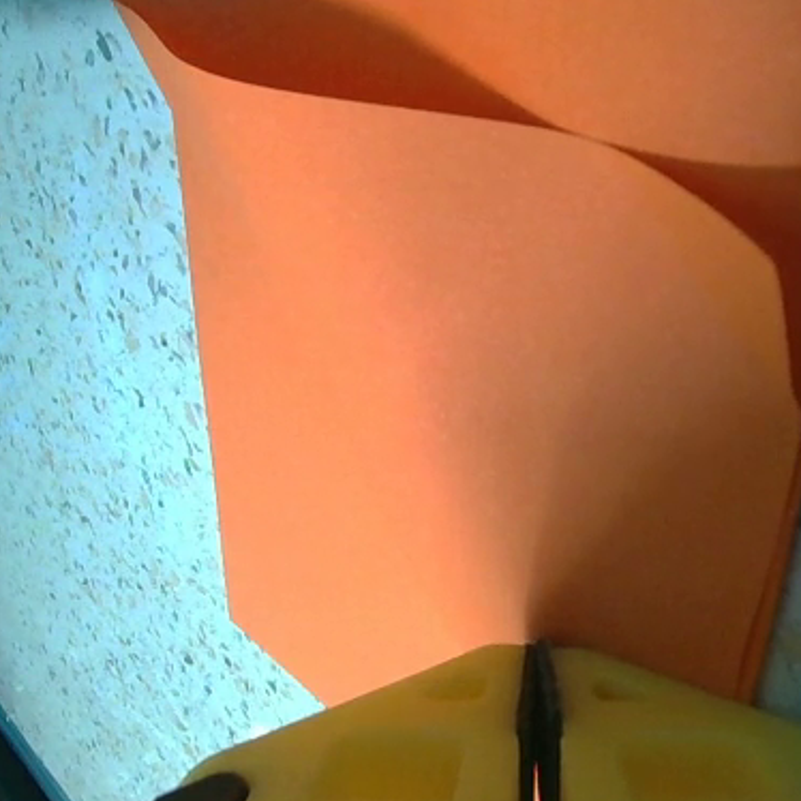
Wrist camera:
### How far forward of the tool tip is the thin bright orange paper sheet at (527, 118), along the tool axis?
Around 0.3 inches to go.

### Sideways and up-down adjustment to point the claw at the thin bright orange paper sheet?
0.1 inches left and 2.4 inches up.

